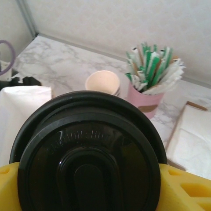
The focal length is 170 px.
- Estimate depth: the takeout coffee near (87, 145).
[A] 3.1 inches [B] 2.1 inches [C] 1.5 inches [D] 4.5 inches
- [A] 3.1 inches
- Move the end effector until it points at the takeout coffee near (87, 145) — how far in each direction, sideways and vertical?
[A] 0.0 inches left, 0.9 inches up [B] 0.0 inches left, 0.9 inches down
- [A] 0.0 inches left, 0.9 inches up
